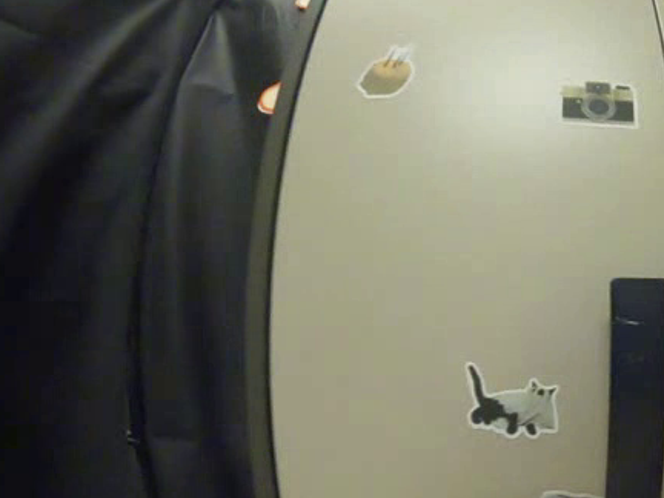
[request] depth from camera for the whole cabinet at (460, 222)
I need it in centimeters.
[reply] 25.6
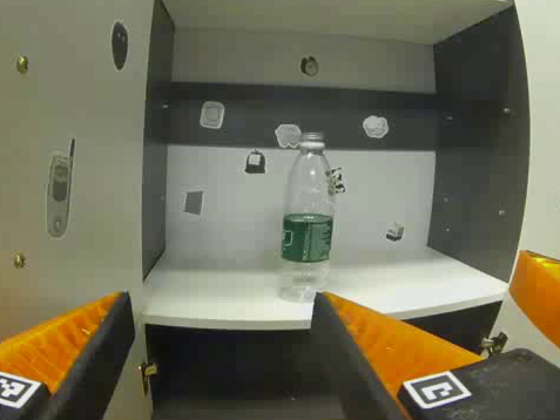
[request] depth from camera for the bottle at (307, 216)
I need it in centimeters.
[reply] 42.7
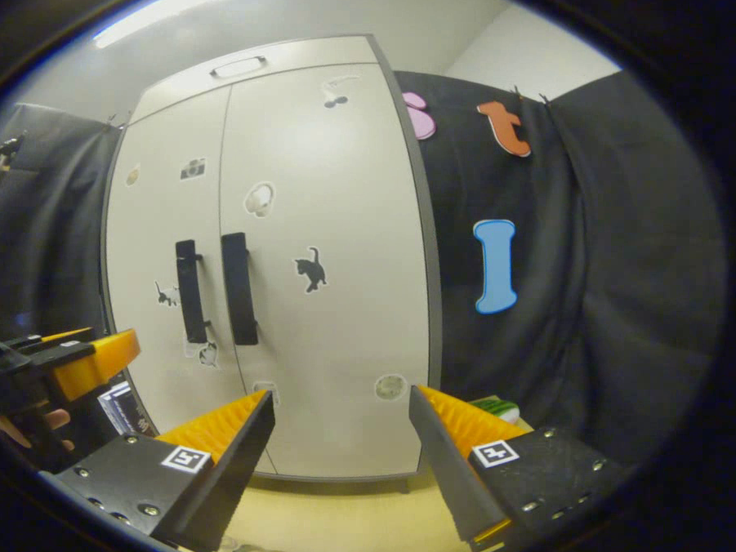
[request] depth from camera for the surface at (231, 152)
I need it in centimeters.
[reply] 29.3
